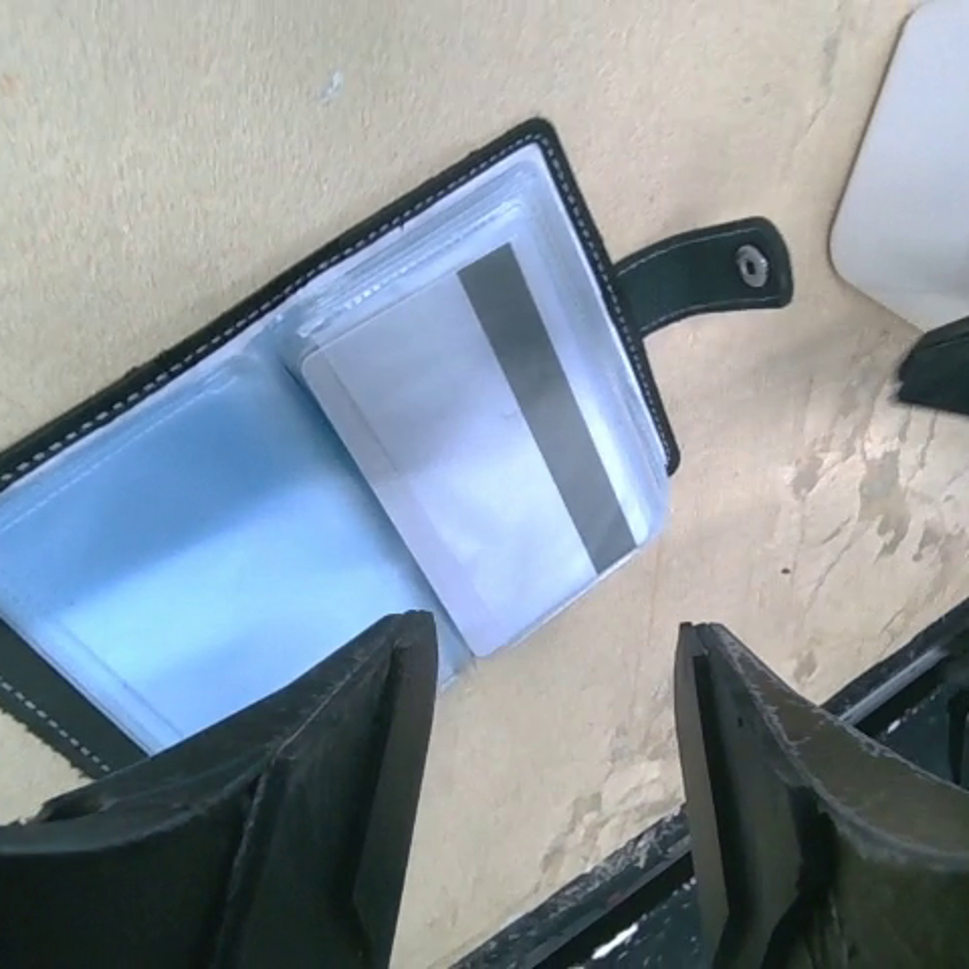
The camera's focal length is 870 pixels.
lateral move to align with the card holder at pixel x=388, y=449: left by 36 millimetres
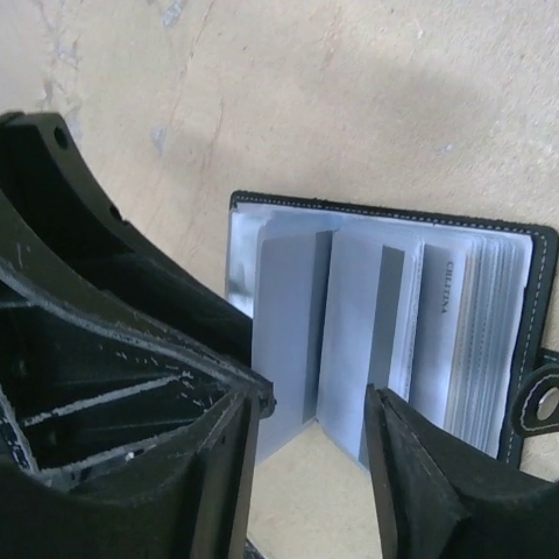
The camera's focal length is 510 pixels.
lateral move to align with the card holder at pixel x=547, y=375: right by 64 millimetres
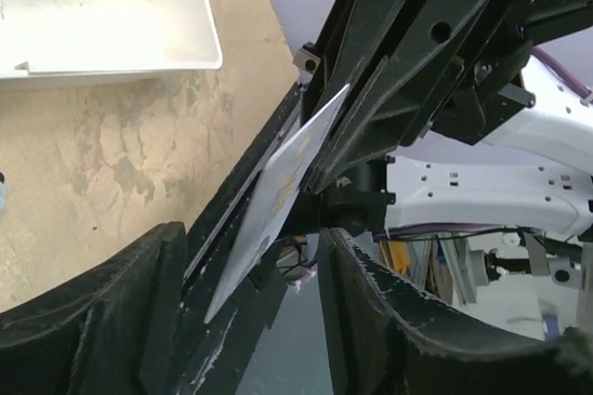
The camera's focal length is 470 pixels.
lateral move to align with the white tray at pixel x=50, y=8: left by 162 millimetres
